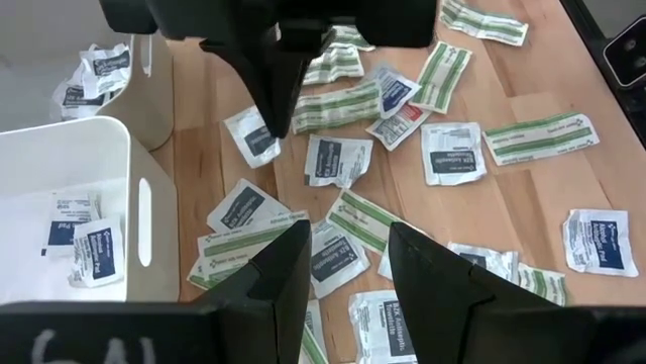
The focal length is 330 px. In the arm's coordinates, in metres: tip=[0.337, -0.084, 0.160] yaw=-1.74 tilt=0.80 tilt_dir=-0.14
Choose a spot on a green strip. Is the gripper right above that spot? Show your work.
Green strip: pixel (552, 142)
Where the gripper would land: (347, 297)
Offset right in the picture ≈ 0.181 m
Offset up in the picture ≈ 0.124 m
Picture right, in the arm's axes = (cos(yaw), sin(yaw)) = (cos(-1.74), sin(-1.74)) = (-0.168, -0.986)
Picture up, in the arm's axes = (-sin(yaw), cos(yaw)) = (0.986, -0.168)
Move = offset right · picture right + offset up · picture up = 0.181 · (-0.168, -0.986) + 0.124 · (0.986, -0.168) = (0.092, -0.199) m
New position = tip + move = (0.337, -0.084) + (0.092, -0.199) = (0.429, -0.283) m
Distance to move = √(0.092² + (-0.199)²) = 0.219 m
Lined up (within 0.02 m)? 0.219 ≥ 0.02, so no
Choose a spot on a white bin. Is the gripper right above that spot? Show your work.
White bin: pixel (82, 155)
Where the gripper would land: (347, 297)
Offset right in the picture ≈ -0.196 m
Offset up in the picture ≈ 0.095 m
Picture right, in the arm's axes = (cos(yaw), sin(yaw)) = (cos(-1.74), sin(-1.74)) = (-0.168, -0.986)
Picture up, in the arm's axes = (-sin(yaw), cos(yaw)) = (0.986, -0.168)
Move = offset right · picture right + offset up · picture up = -0.196 · (-0.168, -0.986) + 0.095 · (0.986, -0.168) = (0.127, 0.177) m
New position = tip + move = (0.337, -0.084) + (0.127, 0.177) = (0.464, 0.093) m
Distance to move = √(0.127² + 0.177²) = 0.218 m
Lined up (within 0.02 m)? 0.218 ≥ 0.02, so no
